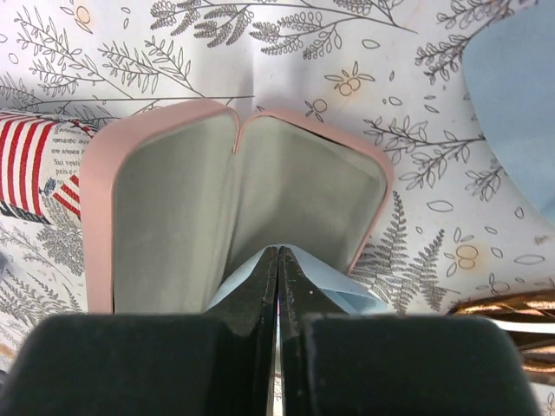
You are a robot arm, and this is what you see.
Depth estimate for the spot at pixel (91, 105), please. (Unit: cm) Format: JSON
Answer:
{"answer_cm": 18.6}
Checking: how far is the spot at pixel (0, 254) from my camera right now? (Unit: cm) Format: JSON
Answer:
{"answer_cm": 30.4}
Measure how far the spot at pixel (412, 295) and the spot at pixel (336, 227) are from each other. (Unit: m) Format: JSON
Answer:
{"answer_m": 0.057}
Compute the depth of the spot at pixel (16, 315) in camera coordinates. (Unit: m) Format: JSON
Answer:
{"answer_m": 0.358}
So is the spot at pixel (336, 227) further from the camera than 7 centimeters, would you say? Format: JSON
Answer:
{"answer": true}
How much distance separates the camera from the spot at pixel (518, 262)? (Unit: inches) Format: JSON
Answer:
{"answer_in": 5.9}
